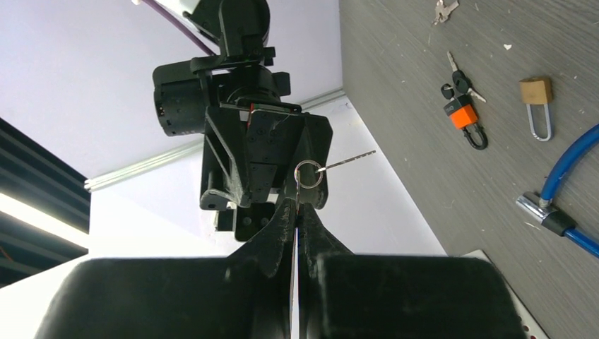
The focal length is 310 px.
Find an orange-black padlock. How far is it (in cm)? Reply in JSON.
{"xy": [458, 109], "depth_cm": 44.2}
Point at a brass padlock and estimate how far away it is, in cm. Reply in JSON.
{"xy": [535, 86], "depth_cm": 31.7}
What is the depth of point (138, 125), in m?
0.934
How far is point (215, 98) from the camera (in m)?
0.291
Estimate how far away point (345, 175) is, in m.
0.918
